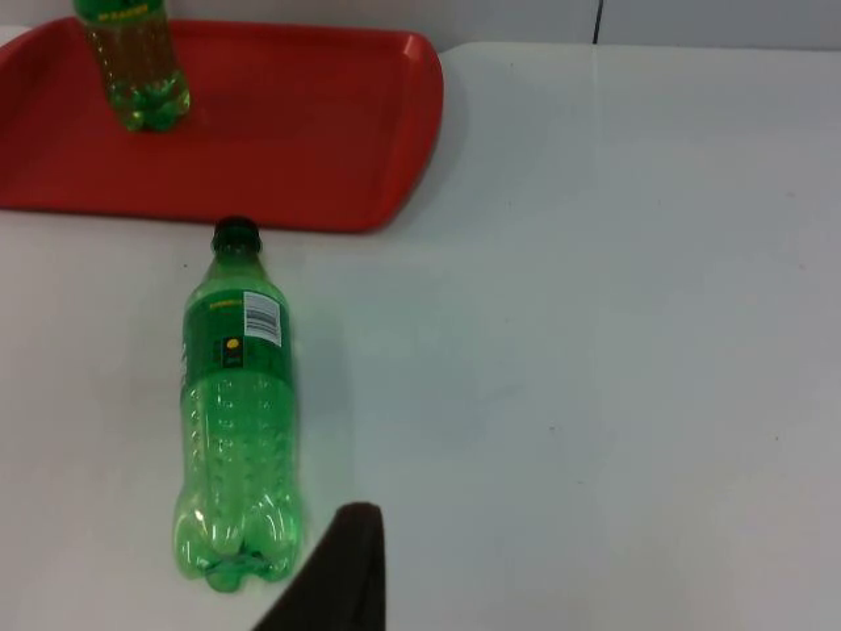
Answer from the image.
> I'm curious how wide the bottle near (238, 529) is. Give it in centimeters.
About 5.9 centimeters
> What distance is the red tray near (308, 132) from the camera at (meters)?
About 0.649 meters
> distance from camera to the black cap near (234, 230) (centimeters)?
About 51.8 centimeters
